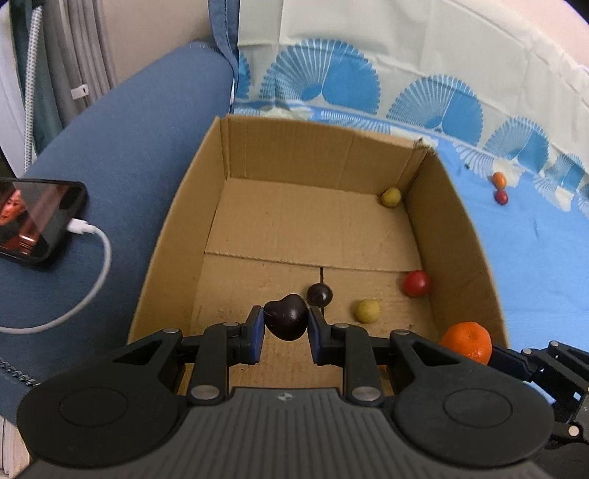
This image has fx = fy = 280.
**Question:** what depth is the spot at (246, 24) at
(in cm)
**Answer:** 41.8 centimetres

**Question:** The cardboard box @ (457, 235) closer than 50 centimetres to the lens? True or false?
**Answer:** true

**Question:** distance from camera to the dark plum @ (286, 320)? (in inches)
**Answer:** 5.3 inches

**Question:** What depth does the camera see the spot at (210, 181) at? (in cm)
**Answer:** 30.2 centimetres

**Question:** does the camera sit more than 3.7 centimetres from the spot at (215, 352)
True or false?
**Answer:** true

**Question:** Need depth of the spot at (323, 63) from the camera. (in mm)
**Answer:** 472 millimetres

